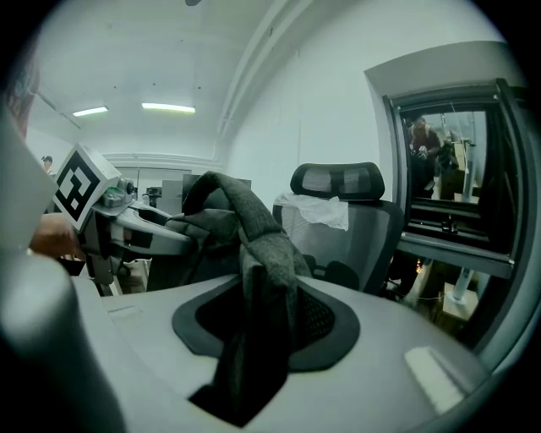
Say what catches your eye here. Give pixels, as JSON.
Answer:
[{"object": "dark glass door", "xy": [447, 169]}]

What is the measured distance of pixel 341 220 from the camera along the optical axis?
0.438 m

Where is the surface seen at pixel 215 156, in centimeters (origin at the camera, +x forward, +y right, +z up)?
(385.9, -177.6, 190.6)

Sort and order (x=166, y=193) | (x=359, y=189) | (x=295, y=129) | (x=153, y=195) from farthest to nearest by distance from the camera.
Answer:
(x=153, y=195) > (x=166, y=193) > (x=295, y=129) > (x=359, y=189)

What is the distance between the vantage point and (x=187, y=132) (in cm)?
306.2

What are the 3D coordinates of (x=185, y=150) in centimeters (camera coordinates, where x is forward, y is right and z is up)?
(331.5, -256.8, 195.9)

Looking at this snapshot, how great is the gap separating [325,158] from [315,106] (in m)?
0.478

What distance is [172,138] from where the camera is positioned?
115.75 inches

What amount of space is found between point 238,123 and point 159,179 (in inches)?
118.35

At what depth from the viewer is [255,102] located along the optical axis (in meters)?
2.026

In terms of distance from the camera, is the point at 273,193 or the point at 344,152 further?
the point at 273,193

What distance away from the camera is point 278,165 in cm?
127.4

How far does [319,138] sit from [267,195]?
834mm

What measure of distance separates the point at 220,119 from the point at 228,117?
37.7cm

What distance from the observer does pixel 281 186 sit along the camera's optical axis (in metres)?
1.228

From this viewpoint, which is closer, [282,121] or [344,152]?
[344,152]

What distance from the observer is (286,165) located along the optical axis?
1.147 metres

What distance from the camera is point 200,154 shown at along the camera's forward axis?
11.890 ft
